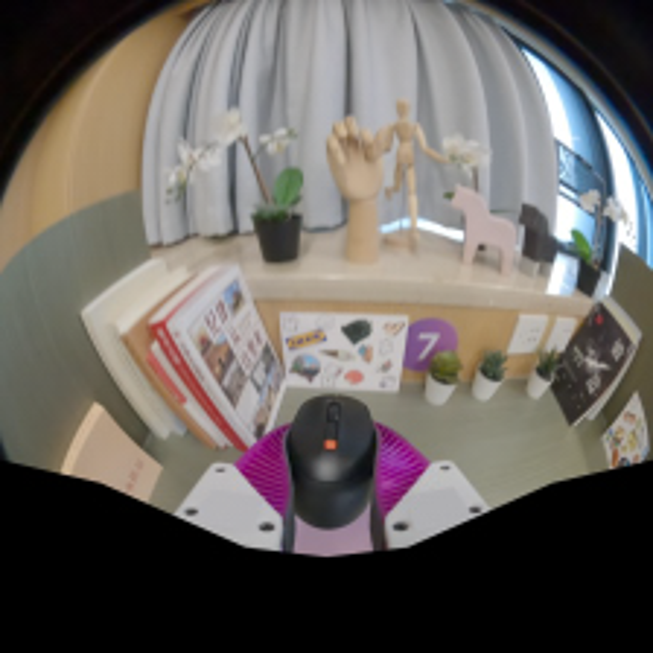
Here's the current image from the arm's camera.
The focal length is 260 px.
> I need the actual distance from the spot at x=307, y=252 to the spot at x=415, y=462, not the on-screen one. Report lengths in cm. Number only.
44.6
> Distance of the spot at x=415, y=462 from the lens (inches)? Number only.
3.9
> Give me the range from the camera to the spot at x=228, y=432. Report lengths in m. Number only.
0.329
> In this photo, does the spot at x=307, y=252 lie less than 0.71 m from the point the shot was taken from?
yes
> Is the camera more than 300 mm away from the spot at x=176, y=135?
yes
